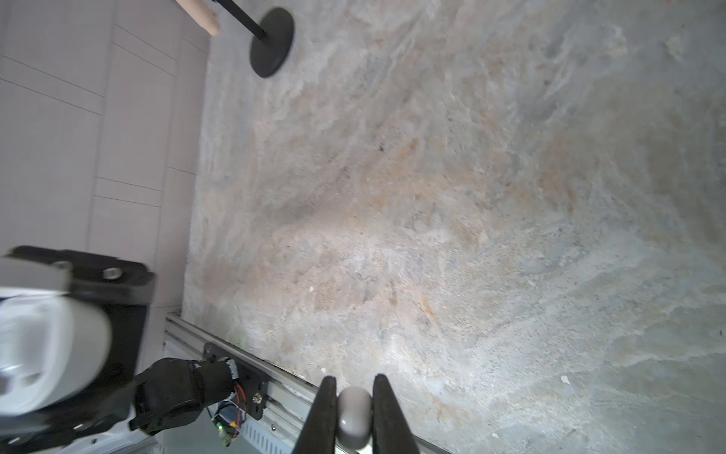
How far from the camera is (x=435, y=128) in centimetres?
30.3

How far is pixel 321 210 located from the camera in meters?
0.394

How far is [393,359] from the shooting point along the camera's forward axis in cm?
31.2

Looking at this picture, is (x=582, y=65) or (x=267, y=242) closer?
(x=582, y=65)

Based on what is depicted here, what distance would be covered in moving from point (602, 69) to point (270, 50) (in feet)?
1.606

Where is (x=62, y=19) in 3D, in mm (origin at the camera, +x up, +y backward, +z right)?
(411, -492, -552)

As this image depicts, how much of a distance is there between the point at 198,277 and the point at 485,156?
61.3 centimetres

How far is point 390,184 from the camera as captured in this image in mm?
332

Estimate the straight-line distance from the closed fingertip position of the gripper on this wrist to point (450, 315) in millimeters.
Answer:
217

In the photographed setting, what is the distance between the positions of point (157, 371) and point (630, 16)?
2.138 feet

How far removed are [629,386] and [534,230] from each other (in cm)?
13.3

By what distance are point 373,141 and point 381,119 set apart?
0.029 m

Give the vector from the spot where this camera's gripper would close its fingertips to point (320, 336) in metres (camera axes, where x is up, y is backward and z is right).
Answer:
(-0.077, -0.285, -0.043)

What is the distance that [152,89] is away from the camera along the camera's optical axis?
61.0 cm

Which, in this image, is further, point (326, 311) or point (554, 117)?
point (326, 311)

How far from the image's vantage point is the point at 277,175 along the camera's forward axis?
0.461 meters

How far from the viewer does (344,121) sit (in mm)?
383

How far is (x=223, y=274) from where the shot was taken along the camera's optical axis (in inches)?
21.07

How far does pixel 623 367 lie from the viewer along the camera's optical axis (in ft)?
0.667

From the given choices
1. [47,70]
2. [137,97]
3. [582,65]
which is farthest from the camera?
[137,97]

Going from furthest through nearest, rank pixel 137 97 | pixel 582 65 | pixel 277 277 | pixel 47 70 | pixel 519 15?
pixel 137 97
pixel 47 70
pixel 277 277
pixel 519 15
pixel 582 65

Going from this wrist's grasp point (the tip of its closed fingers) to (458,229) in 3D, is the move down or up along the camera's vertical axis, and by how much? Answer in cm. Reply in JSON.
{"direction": "up", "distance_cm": 6.6}

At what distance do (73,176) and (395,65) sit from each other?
0.651m

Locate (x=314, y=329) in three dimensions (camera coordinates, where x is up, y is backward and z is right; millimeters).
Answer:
(-119, -386, -53)

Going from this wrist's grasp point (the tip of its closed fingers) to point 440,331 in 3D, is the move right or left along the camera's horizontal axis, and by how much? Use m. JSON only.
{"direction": "right", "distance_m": 0.102}

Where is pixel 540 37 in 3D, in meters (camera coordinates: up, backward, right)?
(0.192, -0.251, 0.188)

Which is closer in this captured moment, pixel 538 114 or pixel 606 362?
pixel 606 362
